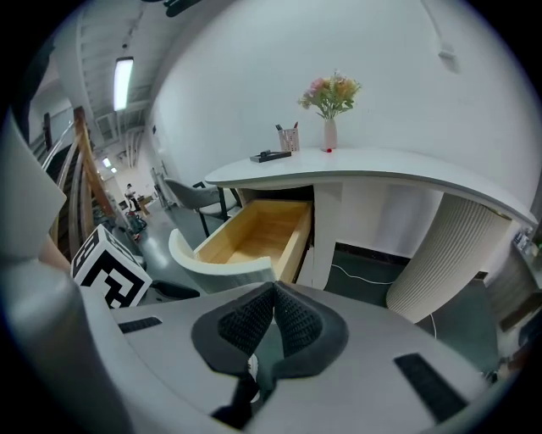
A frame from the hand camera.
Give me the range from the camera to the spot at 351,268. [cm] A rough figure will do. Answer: Approx. 81cm
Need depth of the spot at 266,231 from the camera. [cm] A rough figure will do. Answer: Approx. 47cm
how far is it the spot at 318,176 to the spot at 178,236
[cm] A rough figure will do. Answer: Approx. 31cm
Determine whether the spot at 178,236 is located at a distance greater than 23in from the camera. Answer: No
